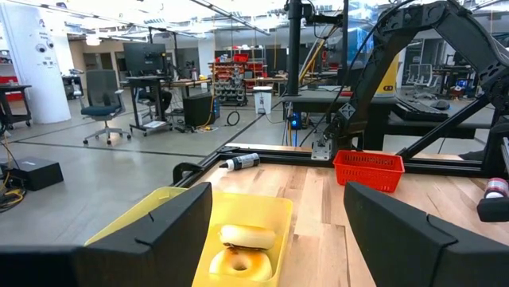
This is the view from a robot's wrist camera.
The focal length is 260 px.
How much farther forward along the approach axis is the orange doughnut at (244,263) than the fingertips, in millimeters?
approximately 173 mm
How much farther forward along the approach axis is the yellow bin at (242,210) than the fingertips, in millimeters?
approximately 300 mm
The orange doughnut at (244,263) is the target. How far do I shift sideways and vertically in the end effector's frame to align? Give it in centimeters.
left by 2.7 cm, down by 20.9 cm
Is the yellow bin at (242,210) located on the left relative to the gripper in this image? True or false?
true
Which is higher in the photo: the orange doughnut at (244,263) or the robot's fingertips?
the robot's fingertips
